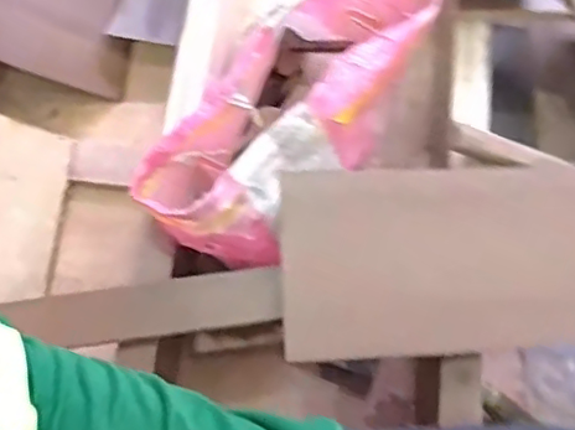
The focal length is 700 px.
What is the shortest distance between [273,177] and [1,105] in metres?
0.43

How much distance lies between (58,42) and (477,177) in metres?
0.54

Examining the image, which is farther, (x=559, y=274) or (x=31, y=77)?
(x=31, y=77)

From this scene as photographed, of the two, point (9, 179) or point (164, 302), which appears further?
point (9, 179)

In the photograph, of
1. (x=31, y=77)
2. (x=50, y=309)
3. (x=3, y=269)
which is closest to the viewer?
(x=50, y=309)

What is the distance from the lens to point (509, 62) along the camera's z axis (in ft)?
2.84

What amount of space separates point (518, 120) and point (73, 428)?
63.7 cm

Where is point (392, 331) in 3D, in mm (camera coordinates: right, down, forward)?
(96, 106, 663)

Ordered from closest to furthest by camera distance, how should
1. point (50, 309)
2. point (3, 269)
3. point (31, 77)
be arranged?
point (50, 309) → point (3, 269) → point (31, 77)

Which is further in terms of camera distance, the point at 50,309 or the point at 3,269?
the point at 3,269

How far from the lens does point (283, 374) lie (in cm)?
80.5

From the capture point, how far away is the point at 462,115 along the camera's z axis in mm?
717

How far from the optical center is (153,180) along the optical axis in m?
0.65

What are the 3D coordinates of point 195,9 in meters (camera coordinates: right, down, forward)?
(-0.101, -0.224, 0.742)

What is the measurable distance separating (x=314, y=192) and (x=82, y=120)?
0.41m

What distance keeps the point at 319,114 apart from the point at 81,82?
1.339 feet

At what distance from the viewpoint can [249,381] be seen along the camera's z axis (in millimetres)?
803

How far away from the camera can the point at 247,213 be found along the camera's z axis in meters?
0.63

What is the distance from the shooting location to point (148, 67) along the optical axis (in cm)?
92.3

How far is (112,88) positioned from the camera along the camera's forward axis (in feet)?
3.01

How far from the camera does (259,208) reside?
632 millimetres

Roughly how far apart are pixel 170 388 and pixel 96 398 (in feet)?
0.14

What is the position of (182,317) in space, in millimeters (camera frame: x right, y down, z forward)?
(-96, 92, 647)
